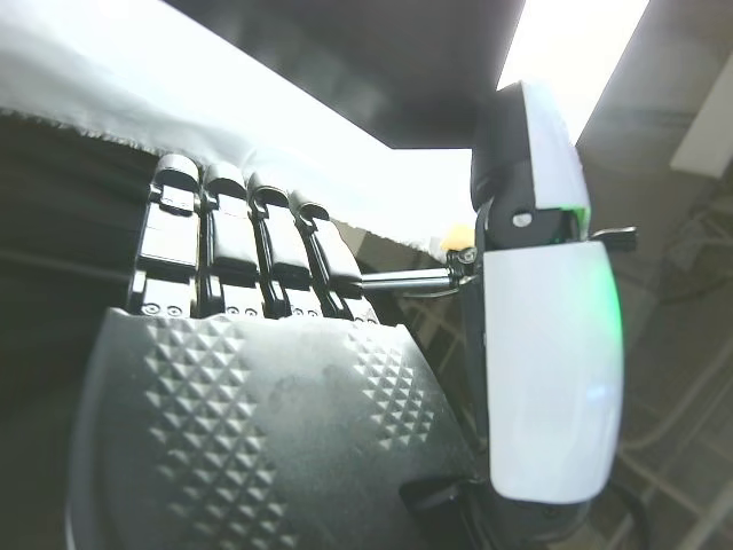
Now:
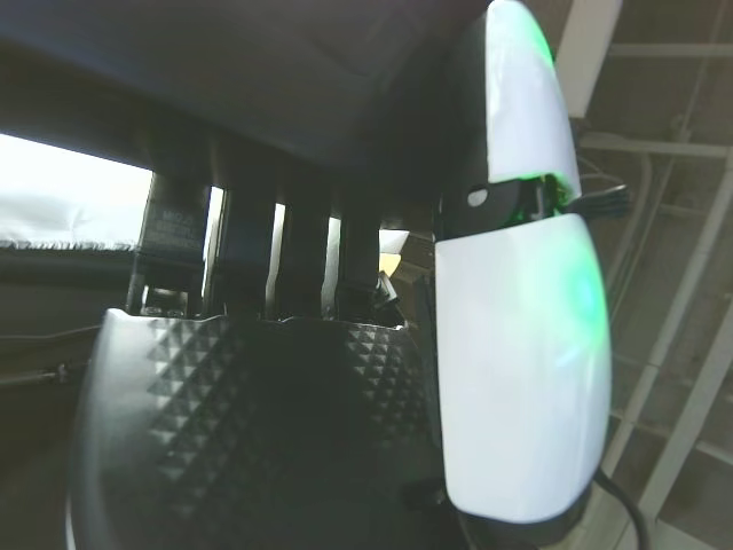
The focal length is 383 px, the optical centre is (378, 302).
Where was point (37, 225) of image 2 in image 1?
[221, 156]
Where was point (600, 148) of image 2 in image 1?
out of view
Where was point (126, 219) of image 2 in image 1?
[282, 168]
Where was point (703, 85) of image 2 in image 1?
out of view
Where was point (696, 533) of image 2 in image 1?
out of view
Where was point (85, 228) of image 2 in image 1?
[252, 168]
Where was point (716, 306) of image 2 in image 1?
out of view
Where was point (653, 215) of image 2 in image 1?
out of view
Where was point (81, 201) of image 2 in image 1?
[256, 145]
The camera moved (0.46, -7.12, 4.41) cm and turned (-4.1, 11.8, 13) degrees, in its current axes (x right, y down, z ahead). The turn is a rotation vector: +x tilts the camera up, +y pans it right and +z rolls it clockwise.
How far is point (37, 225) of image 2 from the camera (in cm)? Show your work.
In image 1: (221, 156)
Lens distortion: too large to triangulate
Depth ~ 32.1 cm
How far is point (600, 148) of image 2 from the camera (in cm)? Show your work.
In image 1: out of view, so can't triangulate
Depth ~ 175.3 cm
